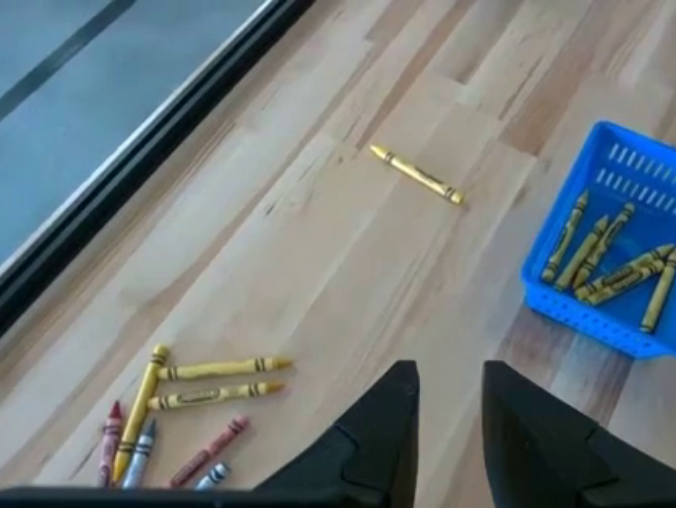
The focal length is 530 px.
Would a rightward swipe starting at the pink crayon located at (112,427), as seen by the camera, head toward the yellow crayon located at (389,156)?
yes
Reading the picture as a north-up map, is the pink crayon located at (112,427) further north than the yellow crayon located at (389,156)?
no
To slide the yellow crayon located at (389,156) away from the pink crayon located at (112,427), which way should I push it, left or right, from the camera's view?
right
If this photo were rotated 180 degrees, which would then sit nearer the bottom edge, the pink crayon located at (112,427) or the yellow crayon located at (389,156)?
the yellow crayon
